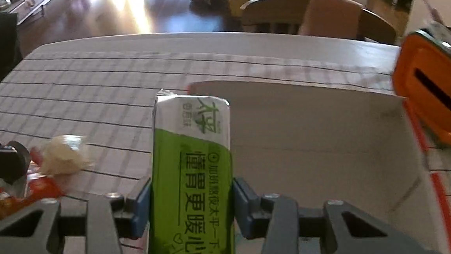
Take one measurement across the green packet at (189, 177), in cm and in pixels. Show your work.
Physical size ≈ 3.6 cm
Endpoints: (152, 176), (231, 179)
Size in the image = √((231 - 152)² + (179 - 176)²) = 79 px
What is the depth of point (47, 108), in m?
0.513
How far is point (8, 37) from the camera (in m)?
1.090
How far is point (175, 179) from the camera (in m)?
0.129
